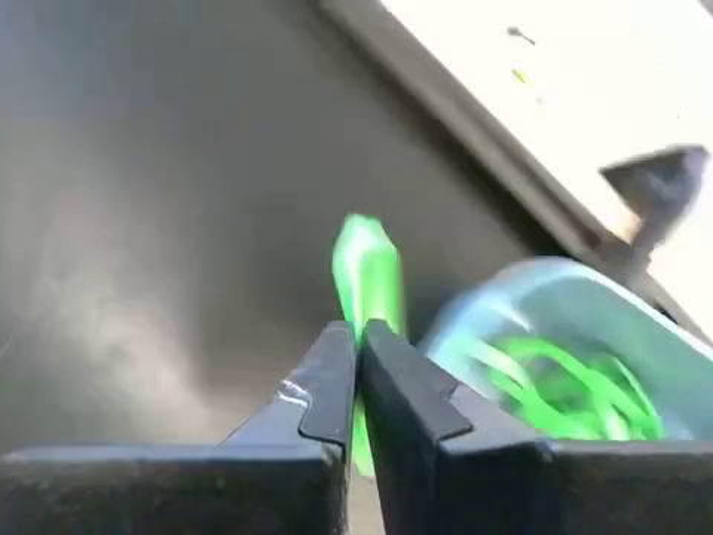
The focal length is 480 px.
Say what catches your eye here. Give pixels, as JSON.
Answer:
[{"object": "green rubber band", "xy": [364, 268]}]

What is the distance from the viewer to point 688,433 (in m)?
0.22

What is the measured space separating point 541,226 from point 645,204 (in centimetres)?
4.1

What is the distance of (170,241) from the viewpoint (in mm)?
202

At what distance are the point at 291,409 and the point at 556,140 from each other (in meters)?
0.20

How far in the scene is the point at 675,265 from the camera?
0.23 metres

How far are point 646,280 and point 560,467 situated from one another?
21.2 centimetres

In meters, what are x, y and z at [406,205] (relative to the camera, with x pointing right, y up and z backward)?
(0.022, 0.028, -0.219)

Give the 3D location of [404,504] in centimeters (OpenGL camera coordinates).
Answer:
(0.7, -3.6, -7.4)

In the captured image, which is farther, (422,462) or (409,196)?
(409,196)

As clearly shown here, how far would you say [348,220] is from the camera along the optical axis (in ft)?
0.70

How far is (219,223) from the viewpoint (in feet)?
0.68

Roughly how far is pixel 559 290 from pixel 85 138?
0.20 metres

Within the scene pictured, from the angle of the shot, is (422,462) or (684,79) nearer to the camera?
(422,462)

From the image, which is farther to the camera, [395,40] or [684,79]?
[684,79]

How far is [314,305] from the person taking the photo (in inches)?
8.31

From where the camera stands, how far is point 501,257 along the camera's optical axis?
8.84 inches

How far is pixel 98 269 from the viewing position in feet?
0.65
